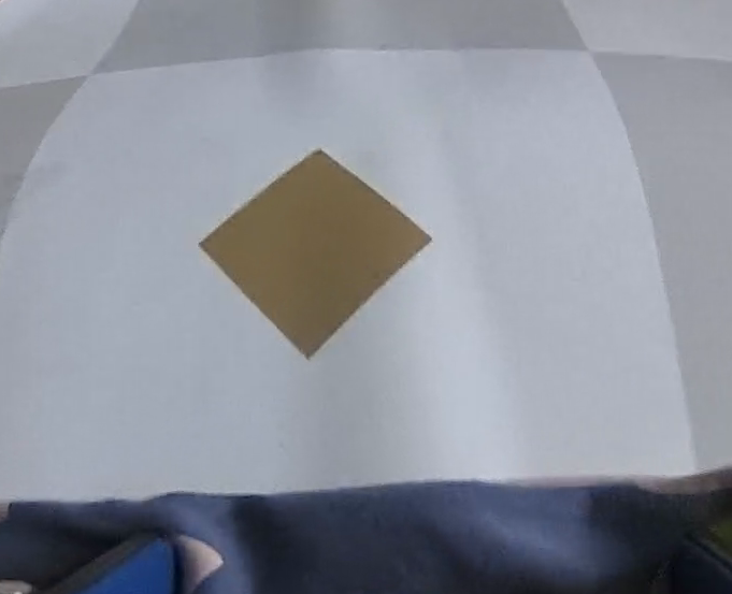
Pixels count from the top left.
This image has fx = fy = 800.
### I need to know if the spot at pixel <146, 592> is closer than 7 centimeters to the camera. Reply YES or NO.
NO

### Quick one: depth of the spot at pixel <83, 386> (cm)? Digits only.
18.0

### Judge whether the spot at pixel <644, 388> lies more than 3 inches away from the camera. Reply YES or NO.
YES

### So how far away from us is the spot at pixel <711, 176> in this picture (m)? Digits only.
0.212

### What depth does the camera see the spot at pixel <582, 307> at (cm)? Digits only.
18.8

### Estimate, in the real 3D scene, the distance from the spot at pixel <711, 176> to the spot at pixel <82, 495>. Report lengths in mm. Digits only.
185

